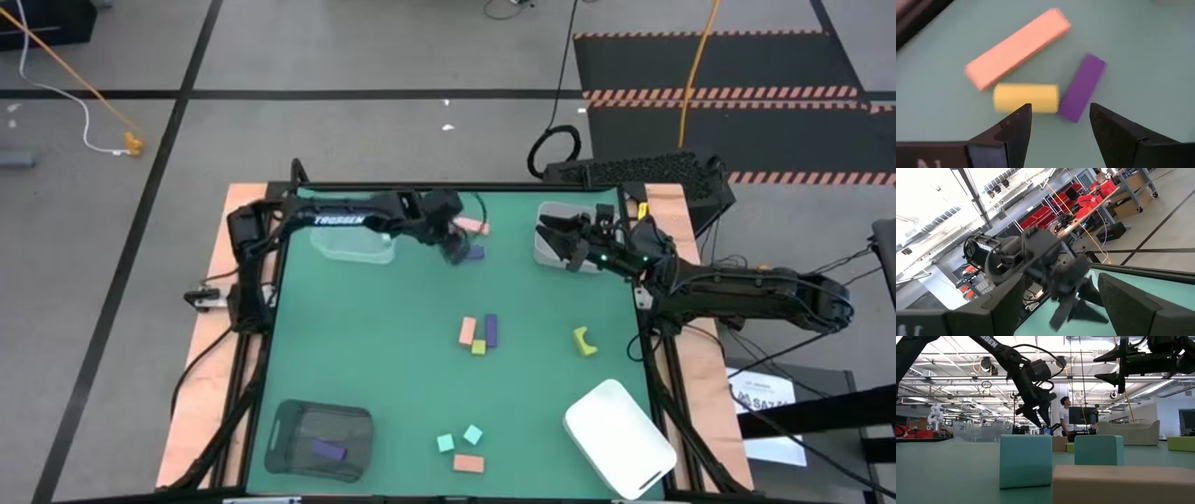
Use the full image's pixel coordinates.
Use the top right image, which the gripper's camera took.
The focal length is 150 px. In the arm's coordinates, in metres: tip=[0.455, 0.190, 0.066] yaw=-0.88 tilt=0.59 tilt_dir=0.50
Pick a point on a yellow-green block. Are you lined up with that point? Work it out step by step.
Yellow-green block: pixel (1026, 97)
Where the gripper would land: (1049, 115)
Offset right in the image ≈ -0.026 m
Offset up in the image ≈ 0.014 m
Image right, in the arm's axes = (cos(yaw), sin(yaw)) = (cos(-0.88), sin(-0.88)) = (0.637, -0.771)
Image up, in the arm's axes = (-sin(yaw), cos(yaw)) = (0.771, 0.637)
Move = offset right × image right + offset up × image up = -0.026 × (0.637, -0.771) + 0.014 × (0.771, 0.637) = (-0.006, 0.029) m
Target = tip + move = (0.455, 0.190) + (-0.006, 0.029) = (0.449, 0.219) m
Distance to move = √((-0.006)² + 0.029²) = 0.030 m
Lined up (within 0.02 m)? 0.030 ≥ 0.02, so no
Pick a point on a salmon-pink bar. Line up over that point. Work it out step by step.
Salmon-pink bar: pixel (1018, 47)
Where the gripper would land: (1049, 115)
Offset right in the image ≈ -0.035 m
Offset up in the image ≈ 0.069 m
Image right, in the arm's axes = (cos(yaw), sin(yaw)) = (cos(-0.88), sin(-0.88)) = (0.637, -0.771)
Image up, in the arm's axes = (-sin(yaw), cos(yaw)) = (0.771, 0.637)
Move = offset right × image right + offset up × image up = -0.035 × (0.637, -0.771) + 0.069 × (0.771, 0.637) = (0.031, 0.071) m
Target = tip + move = (0.455, 0.190) + (0.031, 0.071) = (0.486, 0.261) m
Distance to move = √(0.031² + 0.071²) = 0.077 m
Already lined up (within 0.02 m)? 0.077 ≥ 0.02, so no
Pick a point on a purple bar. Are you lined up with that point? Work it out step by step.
Purple bar: pixel (1082, 87)
Where the gripper would land: (1049, 115)
Offset right in the image ≈ 0.032 m
Offset up in the image ≈ 0.028 m
Image right, in the arm's axes = (cos(yaw), sin(yaw)) = (cos(-0.88), sin(-0.88)) = (0.637, -0.771)
Image up, in the arm's axes = (-sin(yaw), cos(yaw)) = (0.771, 0.637)
Move = offset right × image right + offset up × image up = 0.032 × (0.637, -0.771) + 0.028 × (0.771, 0.637) = (0.042, -0.007) m
Target = tip + move = (0.455, 0.190) + (0.042, -0.007) = (0.497, 0.183) m
Distance to move = √(0.042² + (-0.007)²) = 0.043 m
Lined up (within 0.02 m)? 0.043 ≥ 0.02, so no
